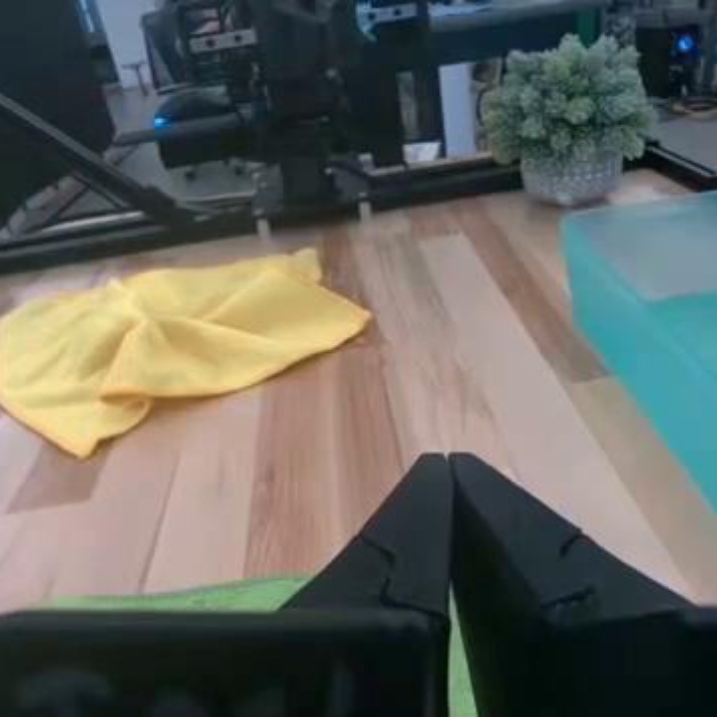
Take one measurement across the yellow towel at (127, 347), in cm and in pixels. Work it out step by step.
Physical size: about 26.3 cm
Endpoints: (0, 403), (318, 265)
Size in pixels = sqrt((318 - 0)^2 + (403 - 265)^2) = 347 px
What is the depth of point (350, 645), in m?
0.035
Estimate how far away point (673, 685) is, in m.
0.039
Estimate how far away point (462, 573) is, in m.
0.089
